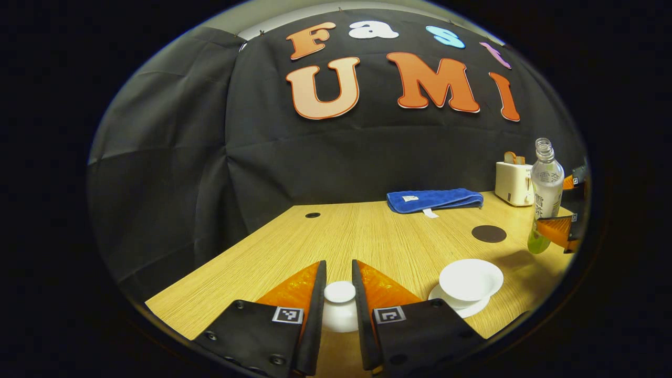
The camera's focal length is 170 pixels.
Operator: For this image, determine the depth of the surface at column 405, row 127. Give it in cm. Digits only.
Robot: 53.4
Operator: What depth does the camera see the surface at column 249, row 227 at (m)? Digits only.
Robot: 0.706
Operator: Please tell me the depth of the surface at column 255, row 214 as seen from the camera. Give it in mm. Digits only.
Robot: 700
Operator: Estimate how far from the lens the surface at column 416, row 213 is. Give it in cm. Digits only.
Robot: 49.0
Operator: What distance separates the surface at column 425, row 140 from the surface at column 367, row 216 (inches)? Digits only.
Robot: 14.9
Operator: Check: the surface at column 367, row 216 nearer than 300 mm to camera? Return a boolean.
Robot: false
